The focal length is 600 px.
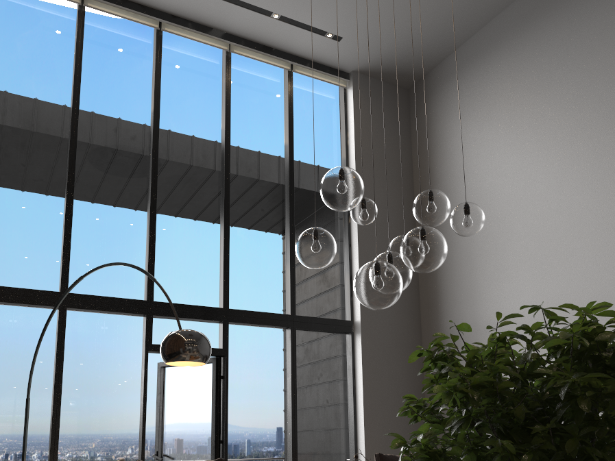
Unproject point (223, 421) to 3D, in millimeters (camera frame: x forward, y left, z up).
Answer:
(6360, 930, -2086)

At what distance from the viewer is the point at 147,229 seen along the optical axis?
6700mm

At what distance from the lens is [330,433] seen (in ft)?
22.9

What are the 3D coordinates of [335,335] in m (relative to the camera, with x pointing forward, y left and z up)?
(7.46, -0.35, -1.32)

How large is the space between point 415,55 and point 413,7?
89 cm

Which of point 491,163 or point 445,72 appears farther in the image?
point 445,72

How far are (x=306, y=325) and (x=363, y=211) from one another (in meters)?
3.79

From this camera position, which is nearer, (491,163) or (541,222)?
(541,222)

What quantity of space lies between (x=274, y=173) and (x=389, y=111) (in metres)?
2.04

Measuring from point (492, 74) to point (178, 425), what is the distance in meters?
5.52

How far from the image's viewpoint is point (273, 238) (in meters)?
7.47

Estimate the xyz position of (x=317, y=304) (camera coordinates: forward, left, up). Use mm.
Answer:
(7473, -120, -924)

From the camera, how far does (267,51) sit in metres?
8.07

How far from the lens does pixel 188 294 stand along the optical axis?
22.0 ft

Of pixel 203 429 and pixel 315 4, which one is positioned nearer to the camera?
pixel 203 429

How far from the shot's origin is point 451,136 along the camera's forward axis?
7978mm

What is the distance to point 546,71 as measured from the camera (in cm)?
676

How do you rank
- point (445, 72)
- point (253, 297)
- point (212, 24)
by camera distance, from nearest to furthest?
point (253, 297), point (212, 24), point (445, 72)

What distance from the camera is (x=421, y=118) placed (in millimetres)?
8633

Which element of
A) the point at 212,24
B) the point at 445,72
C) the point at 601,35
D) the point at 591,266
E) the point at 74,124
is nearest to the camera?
the point at 591,266

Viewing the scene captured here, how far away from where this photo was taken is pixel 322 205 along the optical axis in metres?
7.99

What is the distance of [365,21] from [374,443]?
200 inches

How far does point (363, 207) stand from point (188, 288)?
11.9ft
